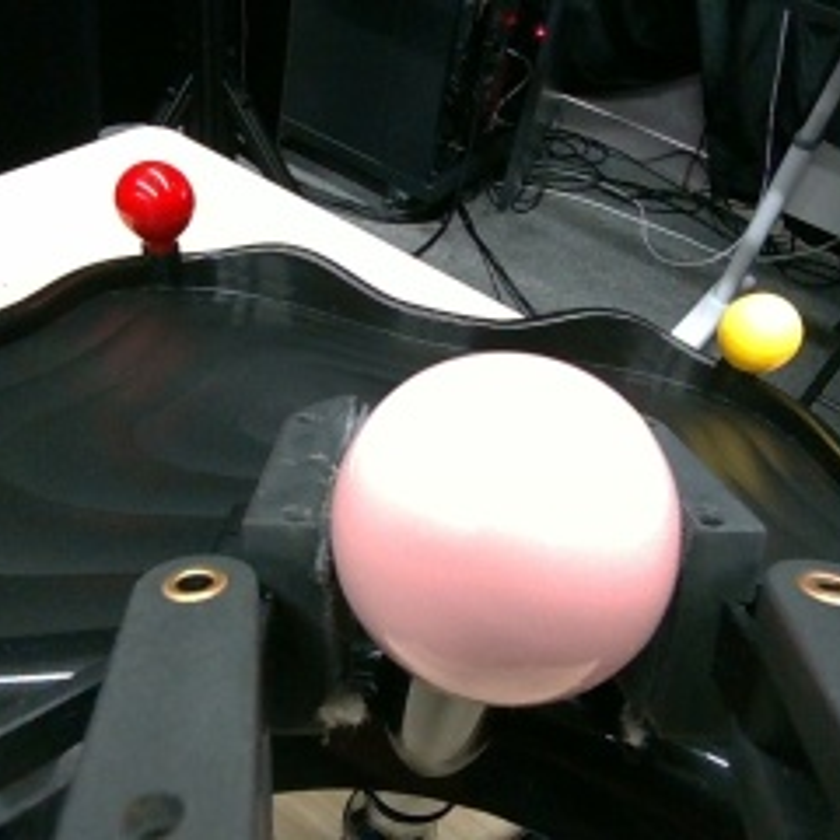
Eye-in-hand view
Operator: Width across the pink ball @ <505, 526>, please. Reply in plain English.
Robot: Around 34 millimeters, I'd say.
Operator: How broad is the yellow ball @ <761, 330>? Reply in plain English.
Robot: Around 32 millimeters, I'd say.
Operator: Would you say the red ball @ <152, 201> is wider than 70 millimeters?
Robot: no
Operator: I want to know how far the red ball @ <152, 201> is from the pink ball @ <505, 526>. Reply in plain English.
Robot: That's roughly 262 millimeters.
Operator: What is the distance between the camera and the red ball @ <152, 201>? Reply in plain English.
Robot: About 291 millimeters.
